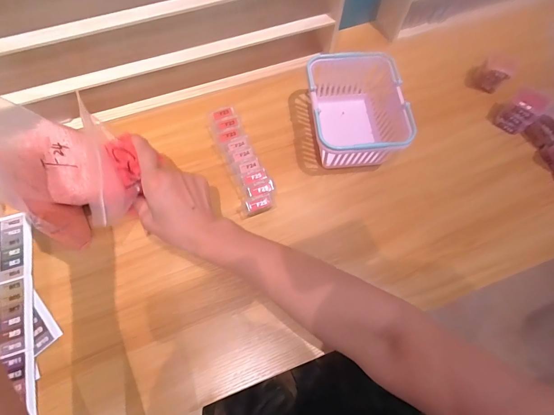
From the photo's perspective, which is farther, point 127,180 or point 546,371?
point 546,371

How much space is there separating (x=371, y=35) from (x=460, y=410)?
617 millimetres

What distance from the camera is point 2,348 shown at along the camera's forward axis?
1.212ft

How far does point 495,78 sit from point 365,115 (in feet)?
0.737

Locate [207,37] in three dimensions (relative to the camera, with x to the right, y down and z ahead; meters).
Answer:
(-0.117, -0.286, 0.521)

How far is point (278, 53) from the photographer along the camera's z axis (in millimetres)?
580

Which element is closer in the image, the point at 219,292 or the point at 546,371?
the point at 219,292

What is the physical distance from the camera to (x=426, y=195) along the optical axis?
25.08 inches

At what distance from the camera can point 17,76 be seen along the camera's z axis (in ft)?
1.431

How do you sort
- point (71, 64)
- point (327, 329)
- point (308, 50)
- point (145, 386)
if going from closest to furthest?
point (327, 329)
point (145, 386)
point (71, 64)
point (308, 50)

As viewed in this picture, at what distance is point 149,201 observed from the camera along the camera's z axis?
0.348 m

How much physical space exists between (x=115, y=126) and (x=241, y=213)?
0.789 feet

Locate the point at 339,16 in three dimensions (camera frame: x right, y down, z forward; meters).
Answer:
(0.096, -0.295, 0.478)

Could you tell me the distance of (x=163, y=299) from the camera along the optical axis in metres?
0.405

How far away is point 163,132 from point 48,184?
18.3 centimetres

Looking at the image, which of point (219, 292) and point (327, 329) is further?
point (219, 292)

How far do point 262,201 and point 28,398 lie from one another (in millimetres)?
355

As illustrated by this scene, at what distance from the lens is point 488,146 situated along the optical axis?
53.4 centimetres

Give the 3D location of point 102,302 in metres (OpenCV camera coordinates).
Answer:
(-0.227, 0.123, 0.402)

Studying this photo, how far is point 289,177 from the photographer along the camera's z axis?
0.472 meters

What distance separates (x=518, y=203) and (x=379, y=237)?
0.947 feet

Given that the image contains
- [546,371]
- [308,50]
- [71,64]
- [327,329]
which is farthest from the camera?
[546,371]

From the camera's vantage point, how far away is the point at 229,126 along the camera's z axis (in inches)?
17.81
